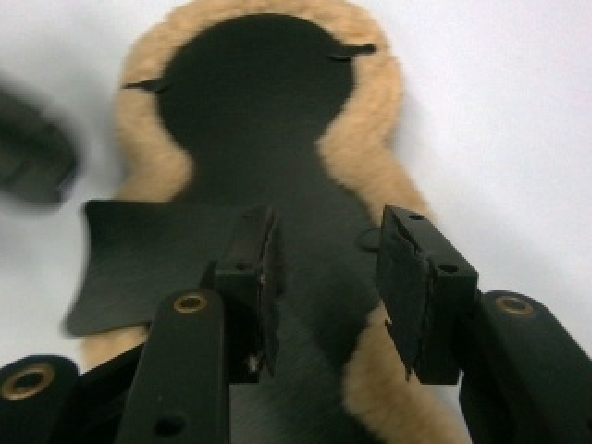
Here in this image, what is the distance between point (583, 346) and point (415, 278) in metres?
0.111

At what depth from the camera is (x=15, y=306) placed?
165 millimetres

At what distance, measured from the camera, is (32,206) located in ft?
0.391

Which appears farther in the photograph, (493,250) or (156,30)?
(156,30)

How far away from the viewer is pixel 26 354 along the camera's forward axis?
0.156m

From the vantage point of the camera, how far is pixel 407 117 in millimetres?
195

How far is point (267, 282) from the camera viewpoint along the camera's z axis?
0.080 m

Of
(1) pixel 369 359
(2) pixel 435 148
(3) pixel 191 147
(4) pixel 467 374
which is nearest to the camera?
(4) pixel 467 374

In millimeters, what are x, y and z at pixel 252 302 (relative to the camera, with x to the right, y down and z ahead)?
(-8, 15, 74)

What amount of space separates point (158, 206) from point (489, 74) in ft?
0.564

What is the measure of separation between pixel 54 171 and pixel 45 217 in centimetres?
7.8

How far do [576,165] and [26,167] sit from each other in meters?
0.213

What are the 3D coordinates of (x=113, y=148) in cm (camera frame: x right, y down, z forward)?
(-9.0, -3.6, 19.6)

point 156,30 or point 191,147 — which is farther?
point 156,30

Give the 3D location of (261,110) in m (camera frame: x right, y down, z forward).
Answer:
(-0.014, -0.047, 0.169)

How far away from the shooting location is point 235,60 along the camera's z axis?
0.182m

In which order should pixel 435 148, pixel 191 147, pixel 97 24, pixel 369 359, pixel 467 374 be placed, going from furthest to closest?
pixel 97 24
pixel 435 148
pixel 191 147
pixel 369 359
pixel 467 374

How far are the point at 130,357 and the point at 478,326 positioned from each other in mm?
59

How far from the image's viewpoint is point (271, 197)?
0.154 meters

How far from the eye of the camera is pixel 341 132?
0.161m

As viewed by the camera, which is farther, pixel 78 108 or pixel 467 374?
pixel 78 108

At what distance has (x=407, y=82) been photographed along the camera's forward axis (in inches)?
8.03

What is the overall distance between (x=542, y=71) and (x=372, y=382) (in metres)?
0.178
